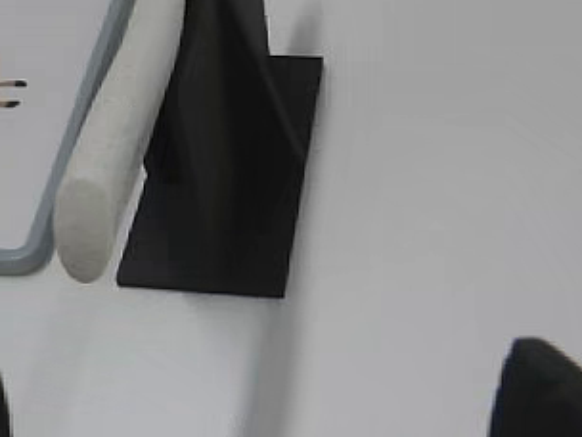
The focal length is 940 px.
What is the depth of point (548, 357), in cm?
10.9
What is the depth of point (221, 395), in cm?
39.1
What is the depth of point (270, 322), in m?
0.411
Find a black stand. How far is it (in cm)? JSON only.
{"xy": [213, 230], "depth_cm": 41.2}
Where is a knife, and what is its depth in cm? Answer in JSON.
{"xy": [102, 169], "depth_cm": 27.6}
